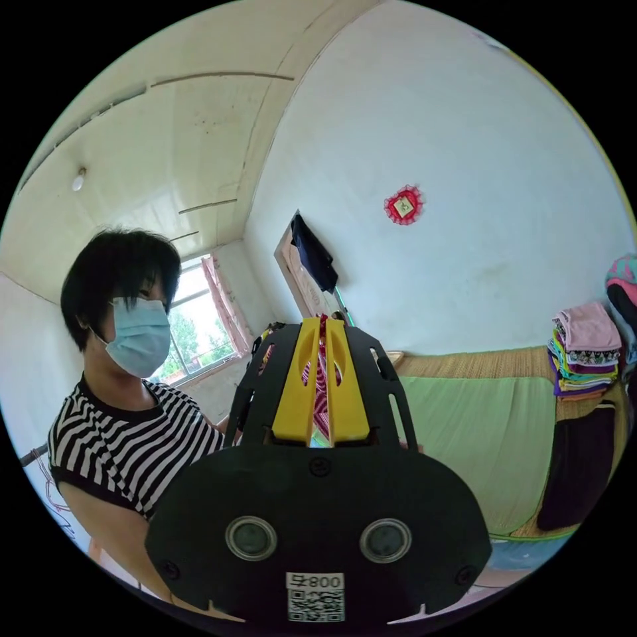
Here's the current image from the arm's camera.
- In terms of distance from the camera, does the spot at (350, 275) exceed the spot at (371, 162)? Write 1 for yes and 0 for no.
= 1
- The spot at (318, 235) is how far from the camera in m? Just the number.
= 1.91
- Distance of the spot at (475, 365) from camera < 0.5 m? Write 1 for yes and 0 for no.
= 0
